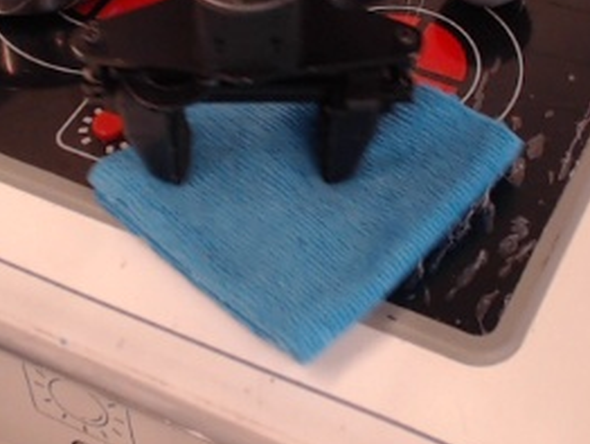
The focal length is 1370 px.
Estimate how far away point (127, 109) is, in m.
0.408
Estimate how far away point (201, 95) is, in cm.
42.1
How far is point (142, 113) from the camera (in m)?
0.410
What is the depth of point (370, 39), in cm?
40.6
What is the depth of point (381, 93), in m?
0.414
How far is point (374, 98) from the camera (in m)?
0.413
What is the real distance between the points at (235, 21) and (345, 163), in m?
0.085
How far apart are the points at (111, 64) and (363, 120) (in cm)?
7.8
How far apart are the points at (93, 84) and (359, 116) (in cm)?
8.1
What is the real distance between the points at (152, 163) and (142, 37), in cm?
5.4
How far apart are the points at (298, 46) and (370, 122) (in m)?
0.035
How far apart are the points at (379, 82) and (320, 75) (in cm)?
1.9
